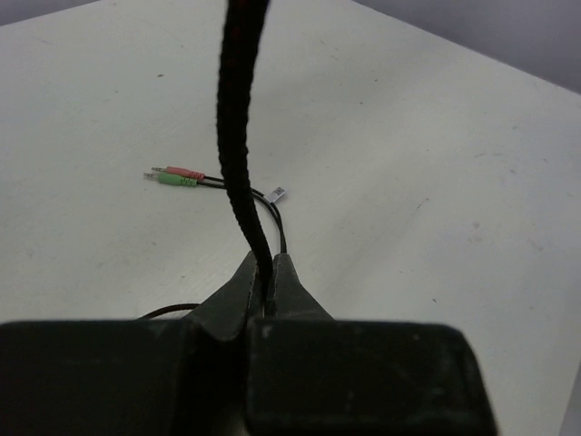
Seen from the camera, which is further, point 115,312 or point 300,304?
point 115,312

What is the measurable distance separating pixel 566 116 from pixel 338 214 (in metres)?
0.357

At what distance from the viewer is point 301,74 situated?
0.447m

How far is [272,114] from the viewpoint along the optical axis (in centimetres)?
39.3

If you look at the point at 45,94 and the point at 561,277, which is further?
the point at 45,94

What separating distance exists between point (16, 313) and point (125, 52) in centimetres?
34.6

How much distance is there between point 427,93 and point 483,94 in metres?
0.079

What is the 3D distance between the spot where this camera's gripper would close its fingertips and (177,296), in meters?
0.132

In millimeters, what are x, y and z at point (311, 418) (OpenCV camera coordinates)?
(2, 16, 29)

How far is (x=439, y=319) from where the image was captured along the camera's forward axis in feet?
0.859

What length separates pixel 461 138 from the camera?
0.397 meters

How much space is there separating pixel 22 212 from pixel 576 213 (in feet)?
1.640

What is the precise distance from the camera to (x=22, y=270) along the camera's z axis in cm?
25.6

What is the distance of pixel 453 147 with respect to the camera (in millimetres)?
386

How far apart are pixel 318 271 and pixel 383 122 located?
0.214 metres

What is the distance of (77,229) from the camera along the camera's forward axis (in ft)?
0.922

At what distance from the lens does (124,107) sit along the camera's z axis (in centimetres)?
37.8

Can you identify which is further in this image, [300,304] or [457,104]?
[457,104]

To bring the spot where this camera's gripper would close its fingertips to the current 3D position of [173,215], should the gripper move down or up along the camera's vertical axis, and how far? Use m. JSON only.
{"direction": "up", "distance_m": 0.022}

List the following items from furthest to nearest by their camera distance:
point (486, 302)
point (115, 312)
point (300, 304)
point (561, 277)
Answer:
point (561, 277) > point (486, 302) > point (115, 312) > point (300, 304)

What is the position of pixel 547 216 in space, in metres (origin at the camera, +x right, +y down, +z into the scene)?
(0.251, -0.005, 0.335)

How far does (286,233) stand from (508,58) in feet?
1.705

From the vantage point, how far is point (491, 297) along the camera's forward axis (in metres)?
0.276

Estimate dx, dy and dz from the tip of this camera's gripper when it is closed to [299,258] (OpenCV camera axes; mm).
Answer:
(18, 12, 133)

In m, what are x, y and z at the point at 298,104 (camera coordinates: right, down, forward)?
(0.017, -0.135, 0.409)

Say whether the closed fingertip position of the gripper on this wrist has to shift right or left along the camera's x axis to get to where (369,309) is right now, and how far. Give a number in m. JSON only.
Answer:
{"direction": "right", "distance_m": 0.068}

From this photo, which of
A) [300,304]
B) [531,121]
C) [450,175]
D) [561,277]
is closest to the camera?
[300,304]
